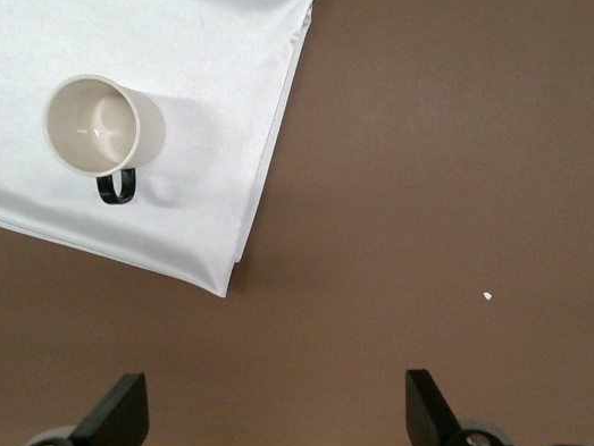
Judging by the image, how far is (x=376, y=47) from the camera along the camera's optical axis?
471mm

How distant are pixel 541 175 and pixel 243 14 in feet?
1.223

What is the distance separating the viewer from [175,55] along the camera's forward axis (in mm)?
481

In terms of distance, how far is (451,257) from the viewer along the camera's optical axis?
50.3 centimetres

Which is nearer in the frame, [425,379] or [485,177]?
[425,379]

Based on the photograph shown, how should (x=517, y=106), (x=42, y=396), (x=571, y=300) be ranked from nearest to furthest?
(x=517, y=106), (x=571, y=300), (x=42, y=396)

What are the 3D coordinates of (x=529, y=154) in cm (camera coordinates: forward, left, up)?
(48.0, -25.9, 7.6)

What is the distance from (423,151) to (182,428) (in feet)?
1.471

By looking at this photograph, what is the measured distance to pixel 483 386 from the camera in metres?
0.526

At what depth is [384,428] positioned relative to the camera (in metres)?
0.541

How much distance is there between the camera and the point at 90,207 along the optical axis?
20.13 inches

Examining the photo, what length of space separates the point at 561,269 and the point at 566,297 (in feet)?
0.115

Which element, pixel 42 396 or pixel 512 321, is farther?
pixel 42 396

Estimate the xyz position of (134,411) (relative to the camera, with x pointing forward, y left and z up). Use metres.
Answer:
(0.140, 0.052, -0.060)

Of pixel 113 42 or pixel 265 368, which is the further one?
pixel 265 368

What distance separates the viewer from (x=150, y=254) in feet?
1.684

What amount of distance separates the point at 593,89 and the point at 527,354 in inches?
12.26

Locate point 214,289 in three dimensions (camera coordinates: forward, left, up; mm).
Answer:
(508, 95, -77)

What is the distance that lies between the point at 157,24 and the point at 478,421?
0.596 m

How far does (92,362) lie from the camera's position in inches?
21.59

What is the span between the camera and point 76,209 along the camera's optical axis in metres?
0.512

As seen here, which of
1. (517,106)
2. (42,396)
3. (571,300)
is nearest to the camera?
(517,106)

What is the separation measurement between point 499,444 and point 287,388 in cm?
46.6
